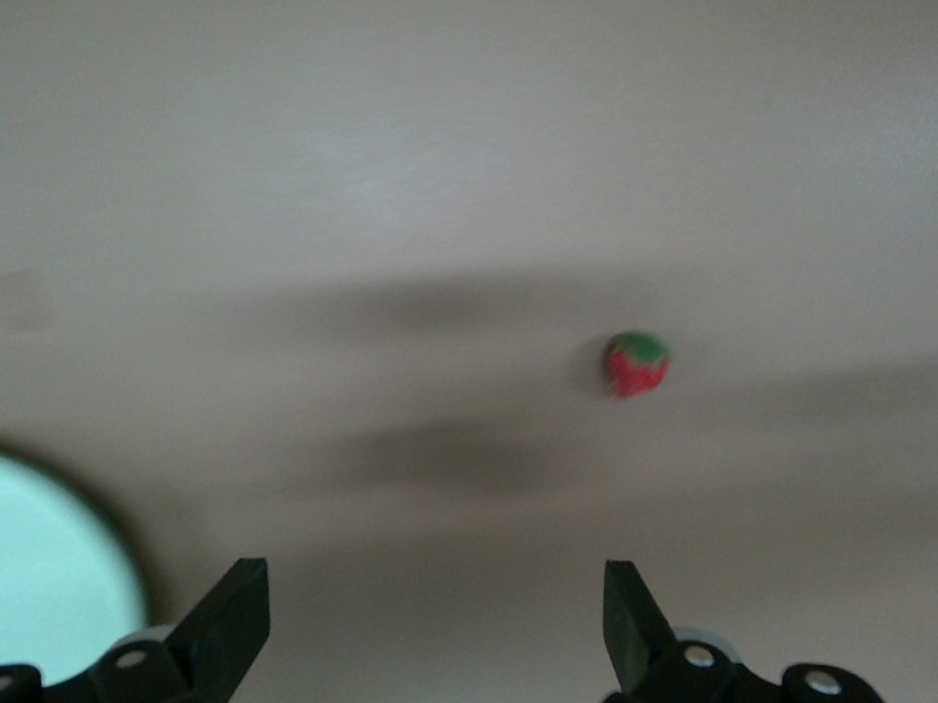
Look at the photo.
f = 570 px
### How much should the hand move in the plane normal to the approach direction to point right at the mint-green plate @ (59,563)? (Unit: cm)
21.2 centimetres left; 6.0 centimetres down

